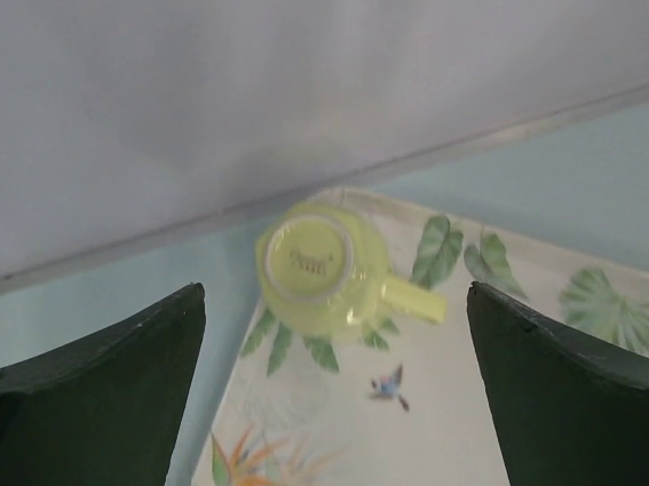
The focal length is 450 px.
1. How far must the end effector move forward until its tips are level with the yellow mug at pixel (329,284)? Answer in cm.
4 cm
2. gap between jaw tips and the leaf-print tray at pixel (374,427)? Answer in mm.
198 mm
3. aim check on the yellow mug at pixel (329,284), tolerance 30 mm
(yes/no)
No
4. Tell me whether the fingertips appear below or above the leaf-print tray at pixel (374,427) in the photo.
Above
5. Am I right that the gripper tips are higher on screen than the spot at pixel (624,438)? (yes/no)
Yes
